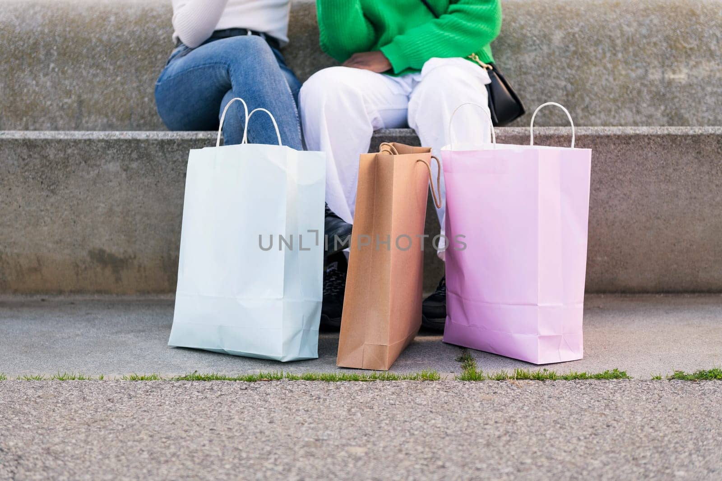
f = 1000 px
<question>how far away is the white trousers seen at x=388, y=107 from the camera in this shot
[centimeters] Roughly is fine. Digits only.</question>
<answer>228</answer>
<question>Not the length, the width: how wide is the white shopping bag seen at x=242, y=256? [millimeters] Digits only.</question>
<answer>262</answer>
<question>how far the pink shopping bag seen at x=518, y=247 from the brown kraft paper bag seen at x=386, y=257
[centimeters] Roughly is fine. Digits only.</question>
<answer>25</answer>
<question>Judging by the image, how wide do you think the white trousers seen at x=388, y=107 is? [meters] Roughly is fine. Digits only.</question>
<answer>0.40</answer>
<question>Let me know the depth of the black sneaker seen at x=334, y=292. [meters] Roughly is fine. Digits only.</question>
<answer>2.16</answer>
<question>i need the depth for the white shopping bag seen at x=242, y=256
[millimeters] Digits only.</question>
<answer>1857</answer>
